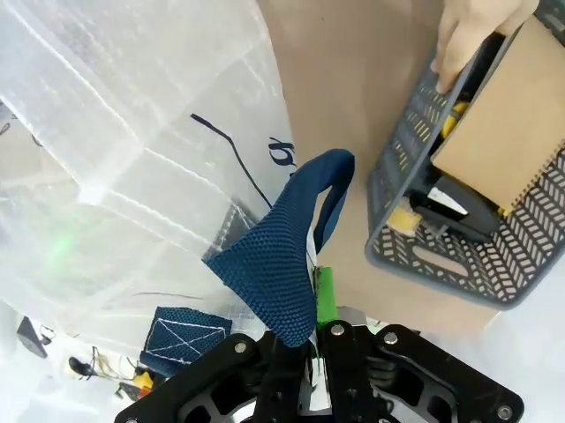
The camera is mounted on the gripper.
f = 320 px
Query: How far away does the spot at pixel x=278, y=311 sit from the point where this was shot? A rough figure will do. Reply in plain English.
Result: Its depth is about 91mm.
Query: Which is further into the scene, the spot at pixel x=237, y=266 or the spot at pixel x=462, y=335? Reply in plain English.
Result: The spot at pixel x=462, y=335 is deeper.
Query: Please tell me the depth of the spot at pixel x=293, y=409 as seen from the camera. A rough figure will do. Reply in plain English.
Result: It's roughly 71mm from the lens.
